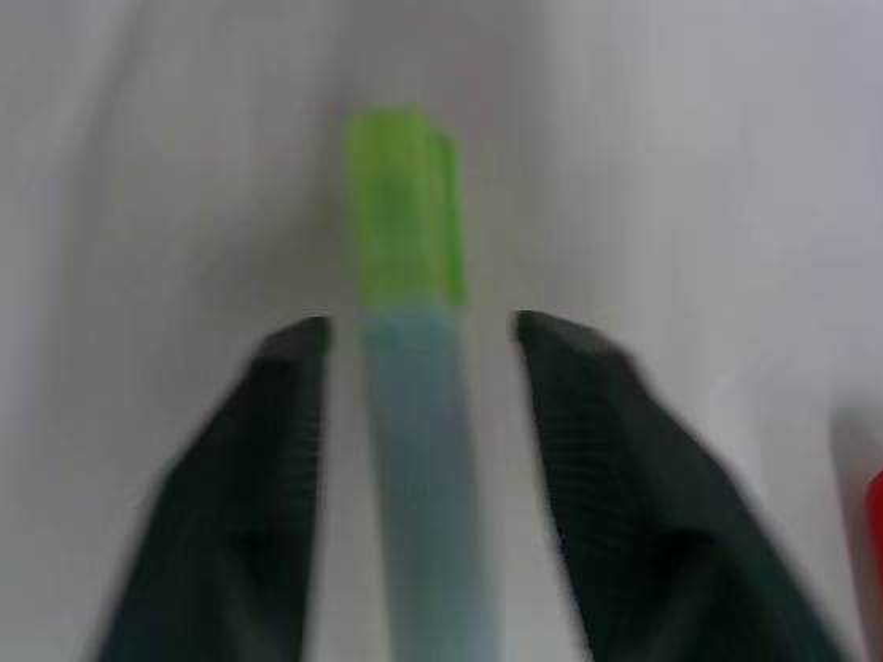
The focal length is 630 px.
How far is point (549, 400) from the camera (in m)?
0.083
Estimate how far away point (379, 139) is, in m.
0.106
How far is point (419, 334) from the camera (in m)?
0.100
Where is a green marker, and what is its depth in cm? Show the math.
Location: (409, 218)
Opposite edges: (369, 391), (461, 383)
Size in pixels = sqrt((461 - 369)^2 + (391 - 383)^2) = 92 px
True size ≈ 1.5 cm
Depth = focal length * true size / size in pixels = 630 * 1.5 / 92 = 10.3 cm
